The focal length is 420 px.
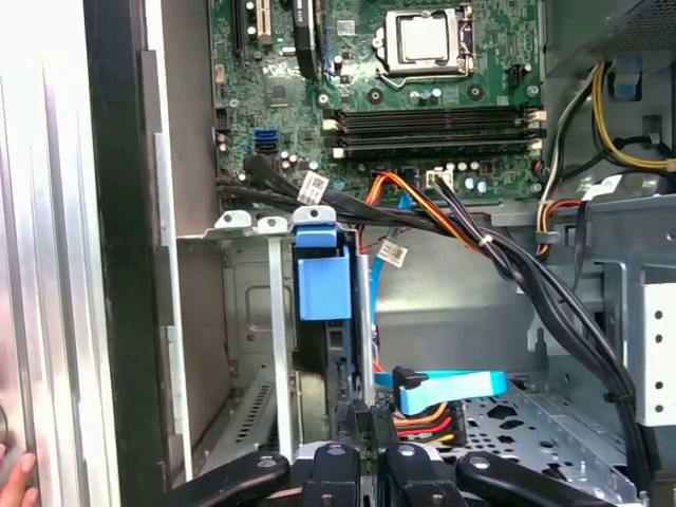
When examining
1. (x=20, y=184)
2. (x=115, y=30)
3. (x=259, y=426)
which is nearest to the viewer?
(x=115, y=30)

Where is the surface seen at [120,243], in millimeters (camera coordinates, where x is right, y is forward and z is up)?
(-82, 157, 6)

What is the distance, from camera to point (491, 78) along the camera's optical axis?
0.312 m

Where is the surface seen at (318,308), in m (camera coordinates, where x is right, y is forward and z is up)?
(-0.008, 0.177, -0.021)

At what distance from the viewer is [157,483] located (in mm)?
162

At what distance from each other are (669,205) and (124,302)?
0.807ft

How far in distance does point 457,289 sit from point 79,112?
33.1 centimetres

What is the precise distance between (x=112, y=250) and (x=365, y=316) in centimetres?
10.7

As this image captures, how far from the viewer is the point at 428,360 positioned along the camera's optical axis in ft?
1.113

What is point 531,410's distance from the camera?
0.932 feet

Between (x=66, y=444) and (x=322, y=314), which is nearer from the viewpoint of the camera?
(x=322, y=314)

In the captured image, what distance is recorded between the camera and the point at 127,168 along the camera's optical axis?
0.511 feet

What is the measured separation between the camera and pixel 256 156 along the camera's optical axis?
0.878ft

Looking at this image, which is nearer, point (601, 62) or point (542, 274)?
point (542, 274)

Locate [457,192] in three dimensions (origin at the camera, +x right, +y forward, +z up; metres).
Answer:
(0.091, 0.316, 0.049)

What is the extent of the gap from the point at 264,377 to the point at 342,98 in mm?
223

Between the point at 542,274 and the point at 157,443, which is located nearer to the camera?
the point at 157,443

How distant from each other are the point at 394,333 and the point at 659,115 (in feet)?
0.885

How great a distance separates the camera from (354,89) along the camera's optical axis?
311mm

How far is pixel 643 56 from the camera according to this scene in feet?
0.959

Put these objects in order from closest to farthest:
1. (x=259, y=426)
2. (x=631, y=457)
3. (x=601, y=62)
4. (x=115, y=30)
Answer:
1. (x=115, y=30)
2. (x=631, y=457)
3. (x=259, y=426)
4. (x=601, y=62)

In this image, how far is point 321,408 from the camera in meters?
0.184

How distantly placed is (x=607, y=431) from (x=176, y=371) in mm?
256
